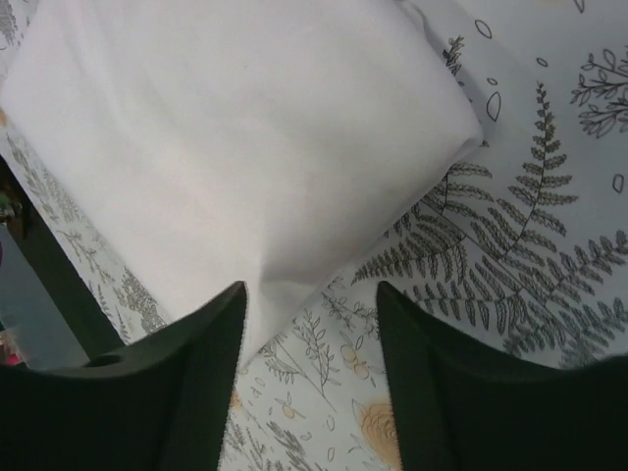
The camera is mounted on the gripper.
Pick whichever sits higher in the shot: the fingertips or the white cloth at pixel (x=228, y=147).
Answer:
The white cloth at pixel (x=228, y=147)
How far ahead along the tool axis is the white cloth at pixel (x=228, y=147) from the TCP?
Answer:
5 cm
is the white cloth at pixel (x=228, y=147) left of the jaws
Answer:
Yes
